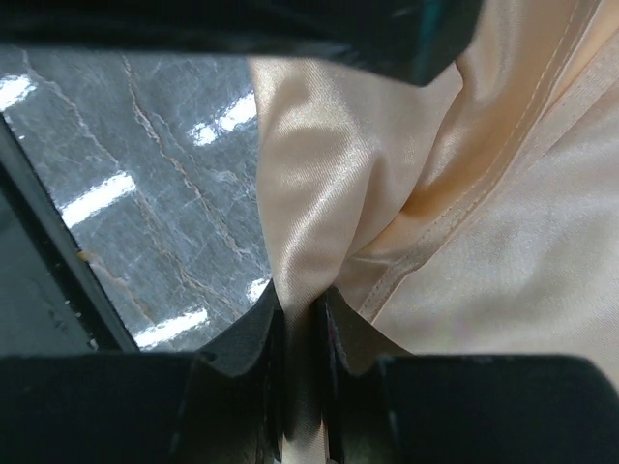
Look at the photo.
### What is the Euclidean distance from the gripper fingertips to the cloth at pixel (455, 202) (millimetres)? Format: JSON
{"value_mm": 64}

